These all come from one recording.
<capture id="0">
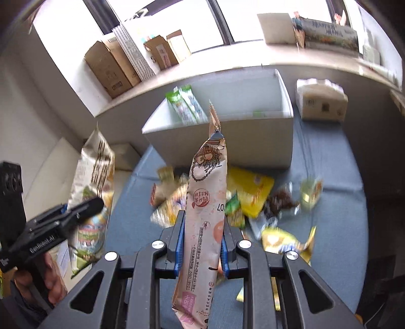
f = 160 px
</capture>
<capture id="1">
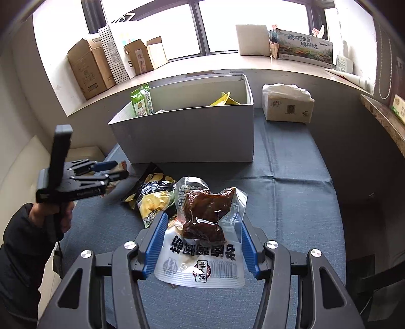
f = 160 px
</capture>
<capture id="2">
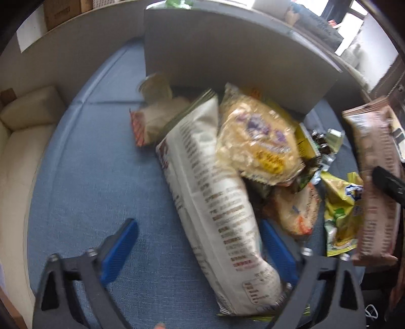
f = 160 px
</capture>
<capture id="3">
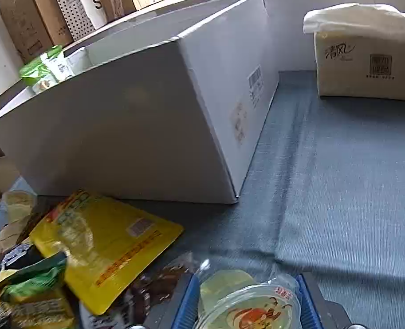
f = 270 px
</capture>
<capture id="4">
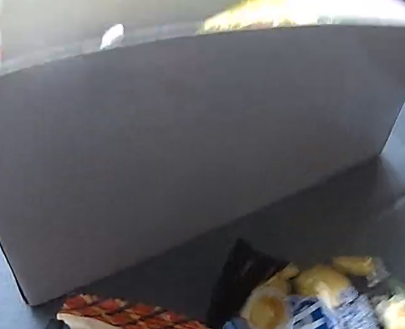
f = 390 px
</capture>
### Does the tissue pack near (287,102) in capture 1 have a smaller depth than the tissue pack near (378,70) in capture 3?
no

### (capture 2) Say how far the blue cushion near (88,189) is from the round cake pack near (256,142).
~159 millimetres

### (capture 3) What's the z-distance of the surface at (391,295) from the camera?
~106 millimetres

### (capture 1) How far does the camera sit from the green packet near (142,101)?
~345 millimetres

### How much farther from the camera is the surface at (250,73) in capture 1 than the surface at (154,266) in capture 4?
167 millimetres

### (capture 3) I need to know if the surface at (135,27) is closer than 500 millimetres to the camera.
yes

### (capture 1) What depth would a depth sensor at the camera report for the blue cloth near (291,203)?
~218 millimetres

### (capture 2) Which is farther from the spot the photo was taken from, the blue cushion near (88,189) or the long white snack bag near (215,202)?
the blue cushion

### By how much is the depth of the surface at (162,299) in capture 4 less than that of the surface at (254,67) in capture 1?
183 millimetres

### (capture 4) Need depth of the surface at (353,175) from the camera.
~281 millimetres

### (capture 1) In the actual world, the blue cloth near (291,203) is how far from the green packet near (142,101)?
~395 millimetres

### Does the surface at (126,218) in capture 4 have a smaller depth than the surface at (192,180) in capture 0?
no

